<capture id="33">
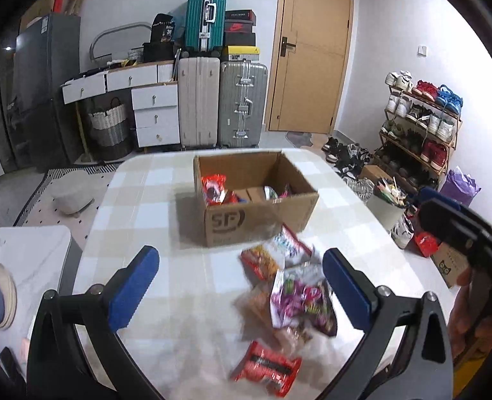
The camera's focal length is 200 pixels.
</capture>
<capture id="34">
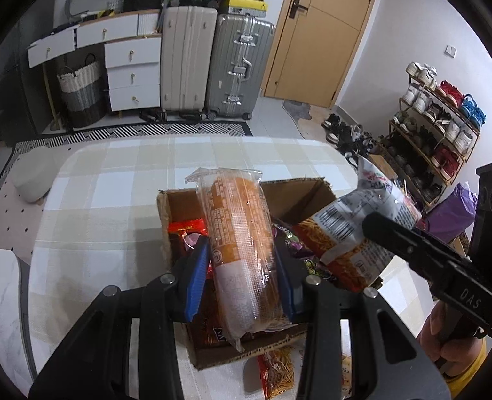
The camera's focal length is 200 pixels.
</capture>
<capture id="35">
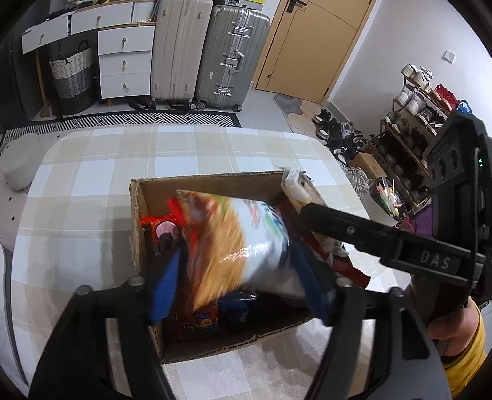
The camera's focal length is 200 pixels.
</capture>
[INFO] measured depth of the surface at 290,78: 167.3 centimetres
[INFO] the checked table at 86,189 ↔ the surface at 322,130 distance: 163.1 centimetres
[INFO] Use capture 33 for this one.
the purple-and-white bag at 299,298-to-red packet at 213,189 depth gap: 17.7 centimetres
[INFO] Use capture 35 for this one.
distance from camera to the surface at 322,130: 148.9 centimetres
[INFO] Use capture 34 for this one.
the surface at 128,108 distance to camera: 99.9 centimetres
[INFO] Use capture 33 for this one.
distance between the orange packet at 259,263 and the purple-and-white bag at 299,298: 9.7 centimetres
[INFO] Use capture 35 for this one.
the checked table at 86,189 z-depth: 24.1 centimetres
